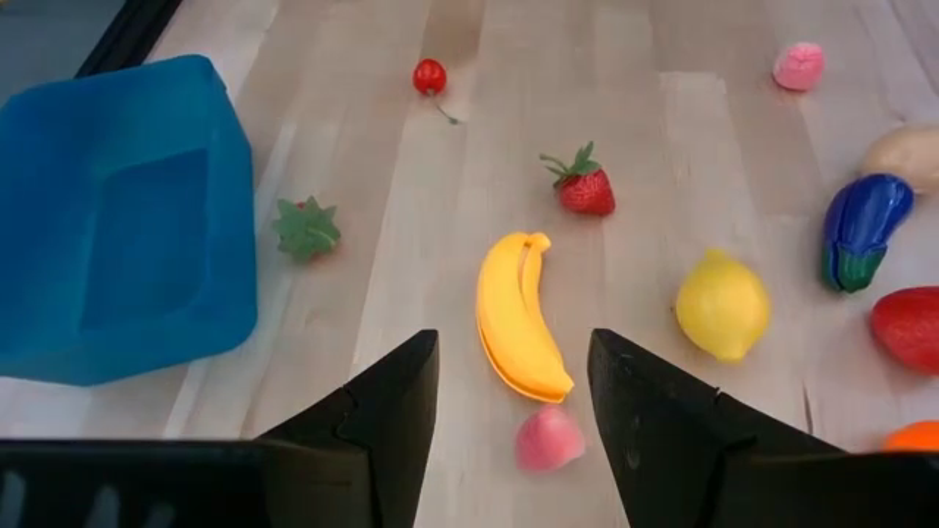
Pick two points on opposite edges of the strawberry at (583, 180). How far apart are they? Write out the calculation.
Physical size ≈ 3.0 cm
Edges: (557, 191), (603, 172)
Size in the image = √((603 − 557)² + (191 − 172)²) = 50 px
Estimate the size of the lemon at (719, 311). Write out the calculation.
Physical size ≈ 4.3 cm
Edges: (695, 342), (751, 272)
Size in the image = √((751 − 695)² + (342 − 272)²) = 90 px
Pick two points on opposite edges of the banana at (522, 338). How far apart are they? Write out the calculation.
Physical size ≈ 8.8 cm
Edges: (505, 236), (532, 398)
Size in the image = √((532 − 505)² + (398 − 236)²) = 164 px
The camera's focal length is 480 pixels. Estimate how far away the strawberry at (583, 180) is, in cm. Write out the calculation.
Depth = focal length × physical size / size in the image = 480 × 3.0 / 50 = 28.8 cm
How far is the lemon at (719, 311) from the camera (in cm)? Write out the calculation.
Depth = focal length × physical size / size in the image = 480 × 4.3 / 90 = 22.9 cm
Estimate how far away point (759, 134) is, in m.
0.324
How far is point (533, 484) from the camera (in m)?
0.224
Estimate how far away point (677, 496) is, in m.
0.068
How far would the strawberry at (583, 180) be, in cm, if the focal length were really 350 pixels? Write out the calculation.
Depth = focal length × physical size / size in the image = 350 × 3.0 / 50 = 21.0 cm
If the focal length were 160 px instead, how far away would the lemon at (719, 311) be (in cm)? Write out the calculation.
Depth = focal length × physical size / size in the image = 160 × 4.3 / 90 = 7.6 cm
